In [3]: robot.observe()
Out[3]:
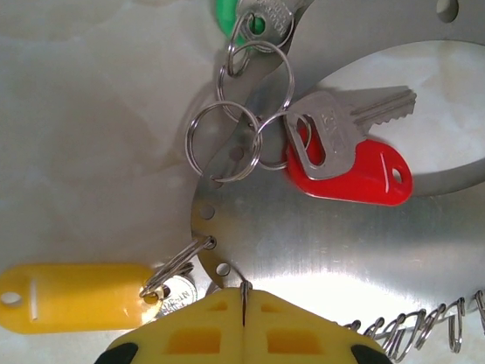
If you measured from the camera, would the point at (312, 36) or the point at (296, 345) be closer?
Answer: Measured from the camera, the closer of the point at (312, 36) and the point at (296, 345) is the point at (296, 345).
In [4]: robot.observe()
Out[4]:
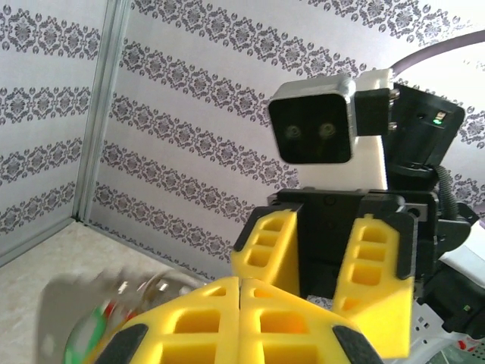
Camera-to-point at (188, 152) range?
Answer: The point at (188, 152) is at a depth of 0.780 metres.
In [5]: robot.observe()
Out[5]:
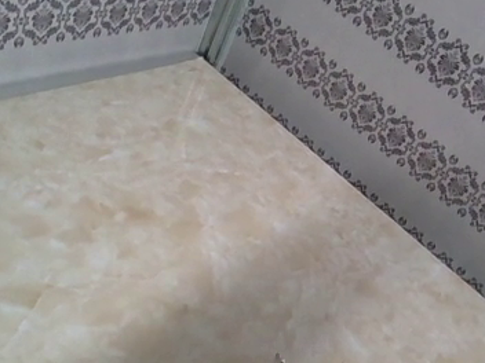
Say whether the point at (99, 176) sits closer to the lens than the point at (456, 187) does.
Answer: yes
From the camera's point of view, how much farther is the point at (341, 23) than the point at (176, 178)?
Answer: Compared with the point at (176, 178), the point at (341, 23) is farther from the lens by 0.158 metres.
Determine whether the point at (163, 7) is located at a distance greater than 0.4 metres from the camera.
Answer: yes
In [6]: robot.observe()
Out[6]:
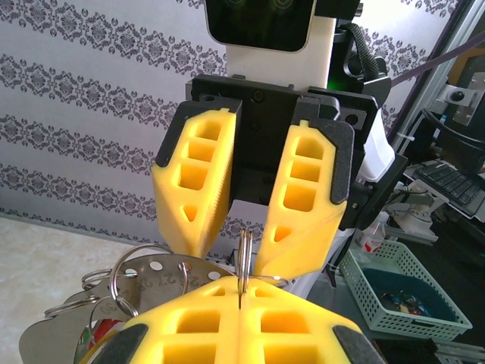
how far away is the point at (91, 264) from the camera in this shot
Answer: The point at (91, 264) is at a depth of 0.684 metres.
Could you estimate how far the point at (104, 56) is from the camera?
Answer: The point at (104, 56) appears at a camera distance of 0.640 metres.
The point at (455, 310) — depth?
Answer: The point at (455, 310) lies at roughly 0.785 metres from the camera.
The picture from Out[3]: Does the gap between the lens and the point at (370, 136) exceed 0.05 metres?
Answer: yes
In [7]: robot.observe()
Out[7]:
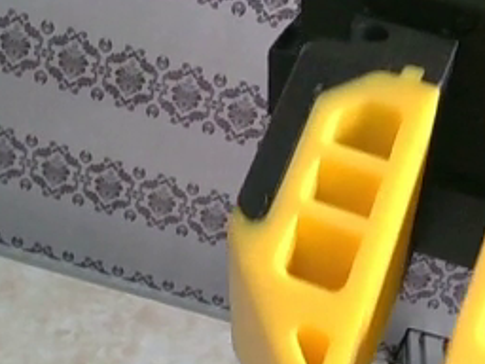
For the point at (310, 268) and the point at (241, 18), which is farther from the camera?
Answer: Between the point at (310, 268) and the point at (241, 18), the more distant from the lens is the point at (241, 18).
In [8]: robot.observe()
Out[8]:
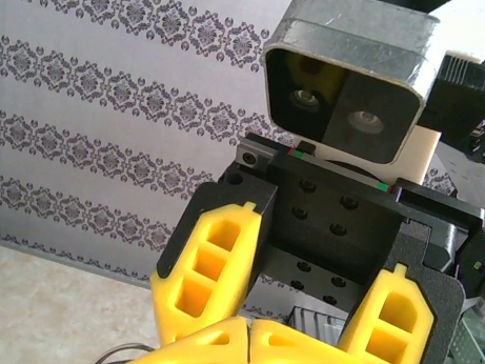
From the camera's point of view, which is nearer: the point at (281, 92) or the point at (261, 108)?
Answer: Comparing the point at (281, 92) and the point at (261, 108), the smaller distance from the camera belongs to the point at (281, 92).
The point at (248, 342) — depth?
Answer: The estimated depth of the point at (248, 342) from the camera is 0.078 metres.
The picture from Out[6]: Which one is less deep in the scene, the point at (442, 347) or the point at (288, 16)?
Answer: Looking at the point at (442, 347) and the point at (288, 16), the camera sits closer to the point at (288, 16).
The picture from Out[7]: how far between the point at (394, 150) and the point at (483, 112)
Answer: Measured in 3D, the distance from the point at (394, 150) to the point at (483, 112) is 0.036 metres.
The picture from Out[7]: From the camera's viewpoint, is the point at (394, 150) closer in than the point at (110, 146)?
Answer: yes
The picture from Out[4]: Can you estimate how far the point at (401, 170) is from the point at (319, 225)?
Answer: Going straight from the point at (319, 225) to the point at (401, 170) covers 0.088 metres.
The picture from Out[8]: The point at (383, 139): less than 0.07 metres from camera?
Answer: no
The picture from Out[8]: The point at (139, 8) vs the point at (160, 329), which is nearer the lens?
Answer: Comparing the point at (139, 8) and the point at (160, 329), the smaller distance from the camera belongs to the point at (160, 329).
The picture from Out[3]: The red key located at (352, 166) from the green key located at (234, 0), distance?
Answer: The actual distance between the red key located at (352, 166) and the green key located at (234, 0) is close to 0.061 metres.
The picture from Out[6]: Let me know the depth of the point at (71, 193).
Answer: The distance from the camera to the point at (71, 193) comes out to 0.787 metres.
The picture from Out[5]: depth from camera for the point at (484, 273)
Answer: The z-distance from the camera to the point at (484, 273) is 0.806 metres.
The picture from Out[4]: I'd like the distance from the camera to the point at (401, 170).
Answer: In camera coordinates, the point at (401, 170) has a depth of 0.217 metres.
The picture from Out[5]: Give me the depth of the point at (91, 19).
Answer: Looking through the camera, the point at (91, 19) is about 0.757 metres away.
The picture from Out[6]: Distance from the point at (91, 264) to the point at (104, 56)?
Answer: distance from the point at (104, 56) to the point at (91, 264) is roughly 0.464 metres
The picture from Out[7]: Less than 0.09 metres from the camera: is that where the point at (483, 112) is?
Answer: no
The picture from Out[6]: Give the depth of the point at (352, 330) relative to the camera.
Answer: The picture puts the point at (352, 330) at a depth of 0.062 metres.
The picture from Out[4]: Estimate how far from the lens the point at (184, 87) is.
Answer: The range from the camera to the point at (184, 87) is 0.727 metres.
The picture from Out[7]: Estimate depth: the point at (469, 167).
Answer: Seen from the camera, the point at (469, 167) lies at a depth of 0.160 metres.
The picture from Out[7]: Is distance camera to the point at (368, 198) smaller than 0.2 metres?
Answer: yes
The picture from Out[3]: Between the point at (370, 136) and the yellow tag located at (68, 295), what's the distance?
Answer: A string stretched from the point at (370, 136) to the yellow tag located at (68, 295) would measure 0.109 metres.
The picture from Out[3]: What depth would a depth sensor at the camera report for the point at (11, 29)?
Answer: The point at (11, 29) appears at a camera distance of 0.085 metres.
